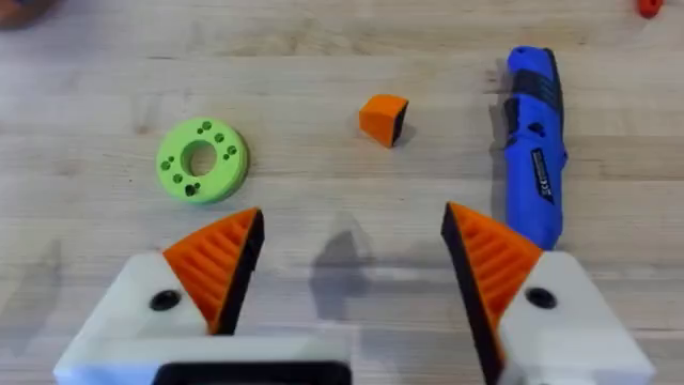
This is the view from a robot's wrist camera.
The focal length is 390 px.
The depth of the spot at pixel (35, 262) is 401 mm.
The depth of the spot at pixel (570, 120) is 405 mm.
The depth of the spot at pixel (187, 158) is 404 mm.
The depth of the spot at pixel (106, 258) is 400 mm.
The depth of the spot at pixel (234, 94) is 427 mm.
